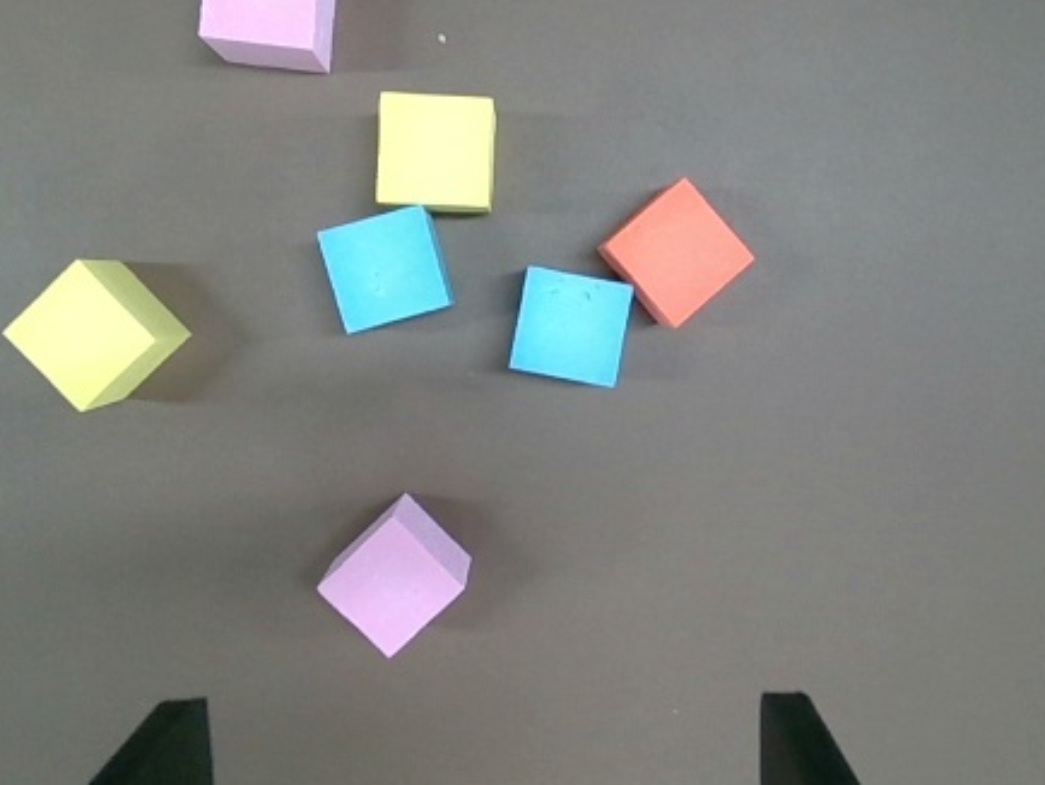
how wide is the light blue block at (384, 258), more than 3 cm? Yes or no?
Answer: yes
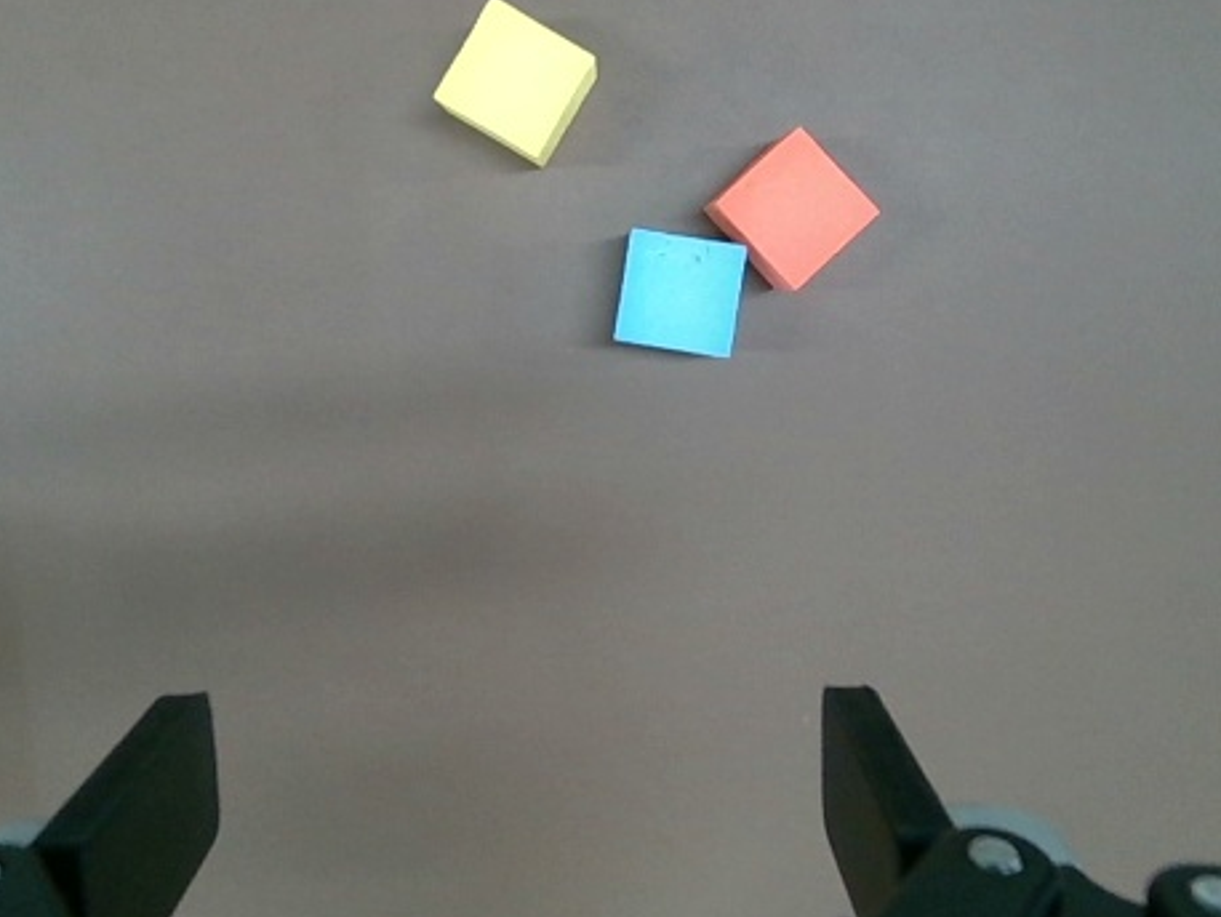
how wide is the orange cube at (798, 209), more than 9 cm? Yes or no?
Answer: no
